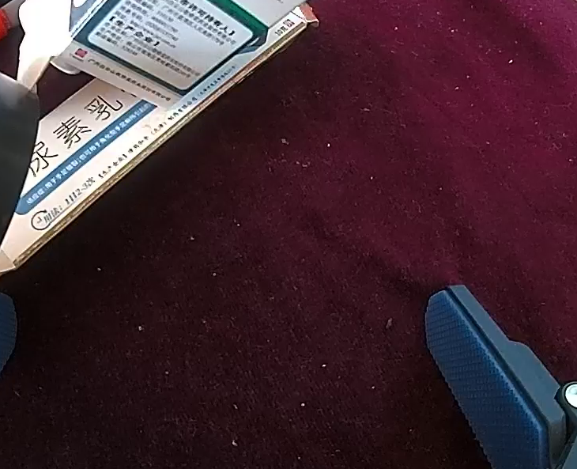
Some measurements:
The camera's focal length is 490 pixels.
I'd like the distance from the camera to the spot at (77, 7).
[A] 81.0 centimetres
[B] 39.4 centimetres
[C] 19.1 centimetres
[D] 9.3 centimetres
D
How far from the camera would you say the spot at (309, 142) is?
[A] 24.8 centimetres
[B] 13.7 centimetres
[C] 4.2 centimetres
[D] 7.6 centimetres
B
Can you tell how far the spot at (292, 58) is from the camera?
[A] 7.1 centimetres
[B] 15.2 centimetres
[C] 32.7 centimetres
B
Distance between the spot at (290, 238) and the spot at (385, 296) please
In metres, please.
0.028 metres
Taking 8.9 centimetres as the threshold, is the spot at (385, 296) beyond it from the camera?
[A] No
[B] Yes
B
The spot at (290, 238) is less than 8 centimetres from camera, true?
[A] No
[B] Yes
A
